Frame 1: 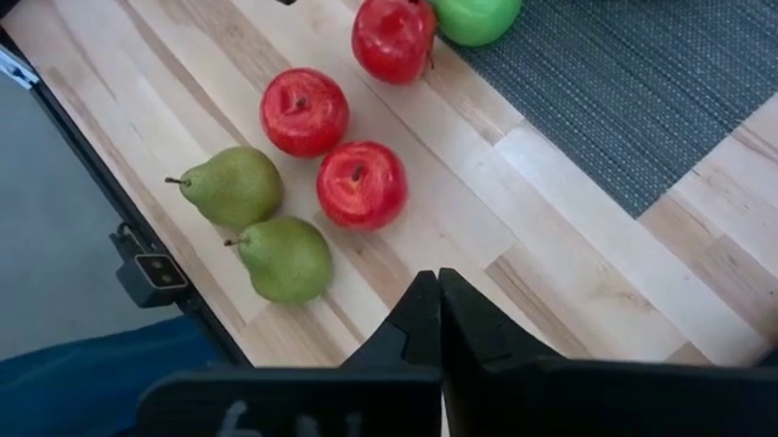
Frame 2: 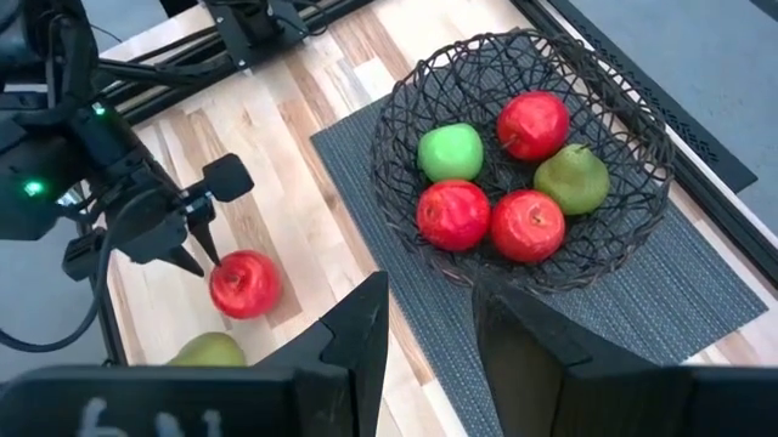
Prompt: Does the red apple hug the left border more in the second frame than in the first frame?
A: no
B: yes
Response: A

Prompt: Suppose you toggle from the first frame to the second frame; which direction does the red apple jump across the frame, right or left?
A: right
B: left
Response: A

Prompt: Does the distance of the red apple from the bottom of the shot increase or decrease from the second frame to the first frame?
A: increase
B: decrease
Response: A

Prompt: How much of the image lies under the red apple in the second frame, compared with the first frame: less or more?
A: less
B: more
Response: A

